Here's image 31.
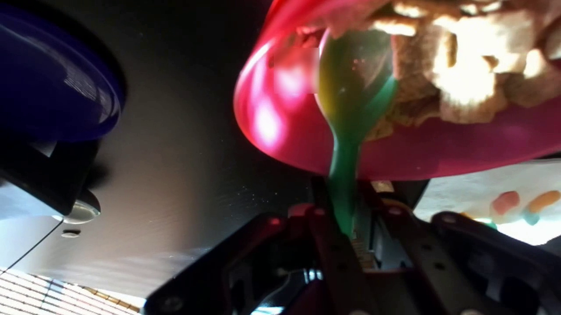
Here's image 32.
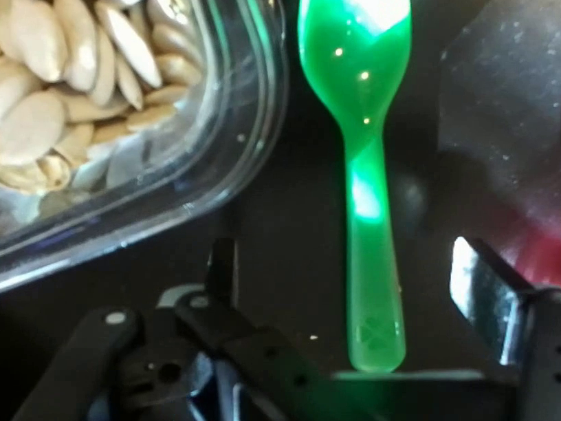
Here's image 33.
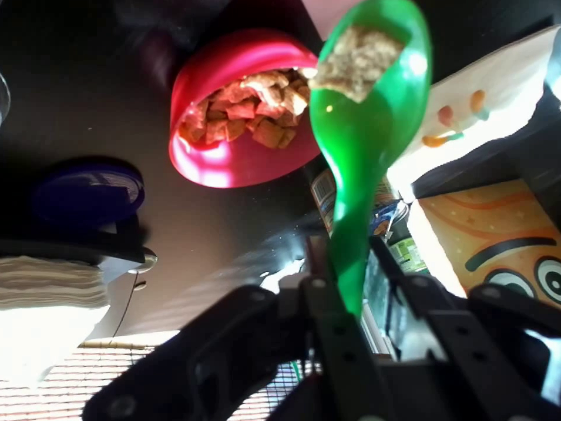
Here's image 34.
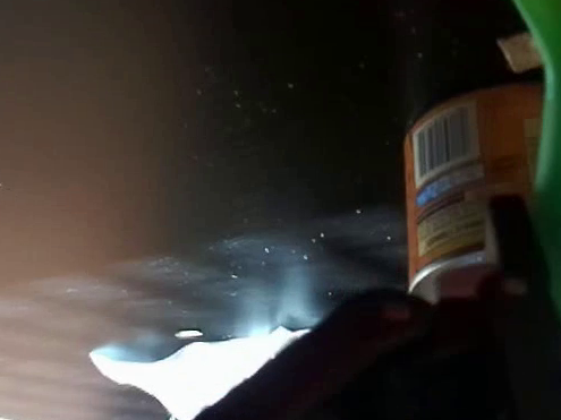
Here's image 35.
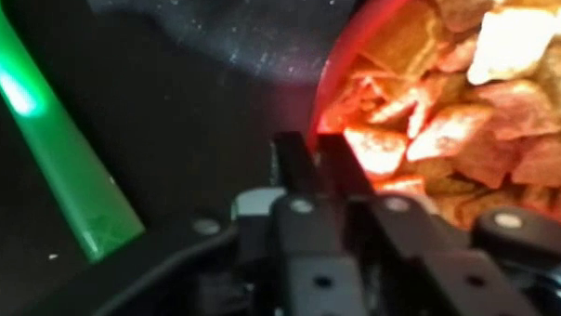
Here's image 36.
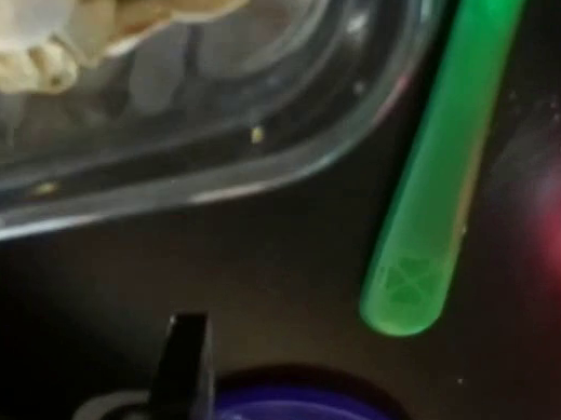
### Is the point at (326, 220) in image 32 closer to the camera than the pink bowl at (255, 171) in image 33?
yes

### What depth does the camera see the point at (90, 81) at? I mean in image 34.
~29.0 cm

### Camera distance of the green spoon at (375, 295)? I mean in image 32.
~18.6 cm

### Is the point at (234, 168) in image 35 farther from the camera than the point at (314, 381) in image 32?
yes

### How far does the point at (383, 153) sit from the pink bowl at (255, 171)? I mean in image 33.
~19.8 cm

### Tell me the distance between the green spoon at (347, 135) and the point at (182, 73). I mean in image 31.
~8.9 cm

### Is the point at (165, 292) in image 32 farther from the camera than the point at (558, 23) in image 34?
yes

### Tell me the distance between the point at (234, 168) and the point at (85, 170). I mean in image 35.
~4.8 cm

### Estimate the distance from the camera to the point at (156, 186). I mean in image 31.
~26.4 cm

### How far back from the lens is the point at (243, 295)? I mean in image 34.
~46.7 cm

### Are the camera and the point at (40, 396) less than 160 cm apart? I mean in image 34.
yes

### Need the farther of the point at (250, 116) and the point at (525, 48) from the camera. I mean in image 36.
the point at (525, 48)

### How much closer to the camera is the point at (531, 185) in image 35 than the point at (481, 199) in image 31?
6.2 cm

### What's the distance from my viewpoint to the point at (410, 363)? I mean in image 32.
~21.3 cm

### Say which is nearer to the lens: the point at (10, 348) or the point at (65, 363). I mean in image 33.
the point at (10, 348)

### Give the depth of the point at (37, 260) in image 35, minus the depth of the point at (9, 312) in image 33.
-9.5 cm

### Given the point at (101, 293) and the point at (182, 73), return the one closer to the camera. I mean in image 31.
the point at (182, 73)

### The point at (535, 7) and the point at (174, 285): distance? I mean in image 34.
~34.1 cm

